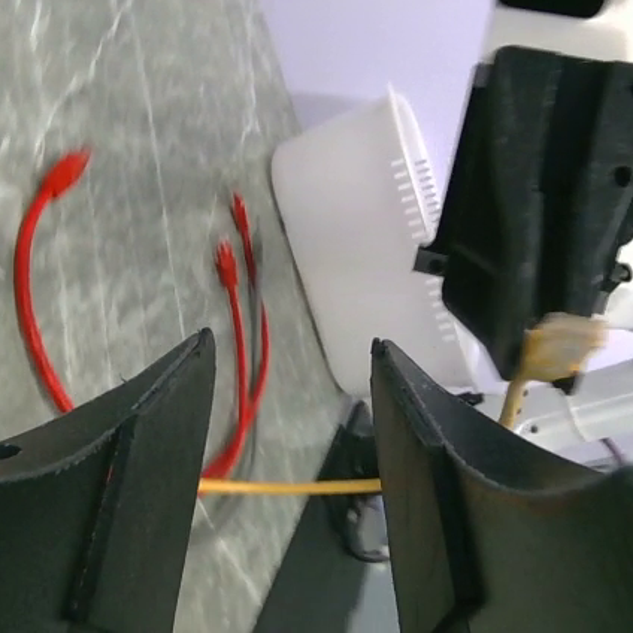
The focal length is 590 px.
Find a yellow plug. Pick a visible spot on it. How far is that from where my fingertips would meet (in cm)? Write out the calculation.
Where the fingertips would meet: at (291, 348), depth ≈ 14.9 cm
Yellow plug: at (562, 350), depth ≈ 15.1 cm
Forward = object depth - fingertip depth = 15.1 - 14.9 = 0.2 cm
Right of the fingertips ≈ 7.0 cm
Down from the fingertips ≈ 0.1 cm
Distance = sqrt(forward^2 + right^2 + down^2) = sqrt(0.2^2 + 7.0^2 + 0.1^2) = 7.0 cm
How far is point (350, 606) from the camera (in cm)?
51.2
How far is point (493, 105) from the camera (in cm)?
20.8
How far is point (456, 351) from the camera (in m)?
0.56
